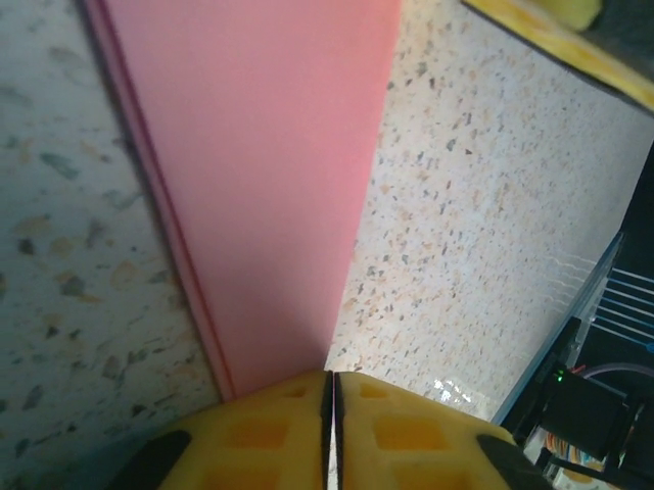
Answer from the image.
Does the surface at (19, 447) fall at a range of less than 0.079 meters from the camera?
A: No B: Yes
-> B: Yes
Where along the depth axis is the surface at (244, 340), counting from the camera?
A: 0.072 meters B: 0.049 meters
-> A: 0.072 meters
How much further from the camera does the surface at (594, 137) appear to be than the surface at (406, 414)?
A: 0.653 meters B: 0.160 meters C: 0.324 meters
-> B: 0.160 meters
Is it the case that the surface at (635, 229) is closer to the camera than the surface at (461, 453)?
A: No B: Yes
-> A: No
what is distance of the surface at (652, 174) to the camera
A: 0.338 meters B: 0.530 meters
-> B: 0.530 meters
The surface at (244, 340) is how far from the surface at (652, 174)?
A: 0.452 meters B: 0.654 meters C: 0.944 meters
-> B: 0.654 meters
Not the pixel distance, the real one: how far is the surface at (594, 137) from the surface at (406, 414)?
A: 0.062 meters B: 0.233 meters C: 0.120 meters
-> B: 0.233 meters
